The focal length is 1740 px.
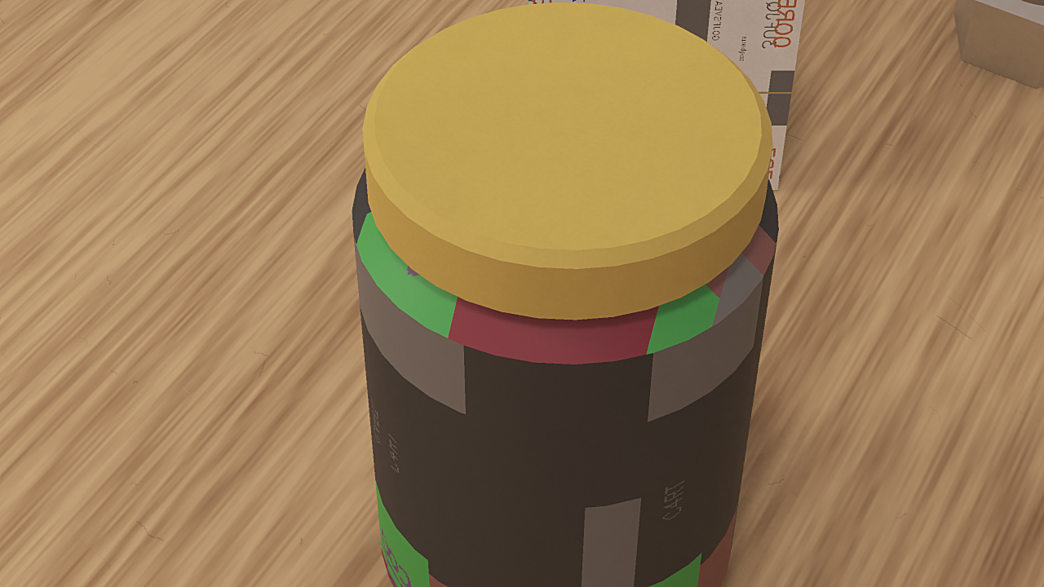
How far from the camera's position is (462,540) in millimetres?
312

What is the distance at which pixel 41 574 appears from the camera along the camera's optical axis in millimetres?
359

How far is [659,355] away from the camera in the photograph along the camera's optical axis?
27.5 cm

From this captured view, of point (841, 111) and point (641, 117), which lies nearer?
point (641, 117)

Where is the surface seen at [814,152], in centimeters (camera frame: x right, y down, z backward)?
(7.6, -3.7, -45.4)

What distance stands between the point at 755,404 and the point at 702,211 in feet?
0.44

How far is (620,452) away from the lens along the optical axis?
0.29 metres

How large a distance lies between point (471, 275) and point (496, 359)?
0.01 metres

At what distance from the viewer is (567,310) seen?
26.7cm

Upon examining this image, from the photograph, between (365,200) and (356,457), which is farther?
(356,457)

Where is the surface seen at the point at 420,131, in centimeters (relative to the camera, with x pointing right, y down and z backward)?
(-1.6, -2.6, -28.0)

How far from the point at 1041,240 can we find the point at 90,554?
0.24 metres

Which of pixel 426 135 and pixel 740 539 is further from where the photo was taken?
pixel 740 539

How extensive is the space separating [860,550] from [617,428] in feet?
0.33

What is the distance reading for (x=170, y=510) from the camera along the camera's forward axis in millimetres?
370

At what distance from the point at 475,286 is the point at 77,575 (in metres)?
0.14

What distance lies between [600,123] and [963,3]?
0.23 metres

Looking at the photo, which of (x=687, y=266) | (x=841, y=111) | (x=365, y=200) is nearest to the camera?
(x=687, y=266)

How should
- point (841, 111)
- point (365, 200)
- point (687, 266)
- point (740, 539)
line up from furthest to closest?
point (841, 111)
point (740, 539)
point (365, 200)
point (687, 266)

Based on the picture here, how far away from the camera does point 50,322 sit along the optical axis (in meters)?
0.41

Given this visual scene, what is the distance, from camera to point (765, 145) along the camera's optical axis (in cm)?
28.0

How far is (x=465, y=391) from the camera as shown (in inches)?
11.12

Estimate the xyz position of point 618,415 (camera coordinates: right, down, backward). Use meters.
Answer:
(0.016, 0.020, -0.282)
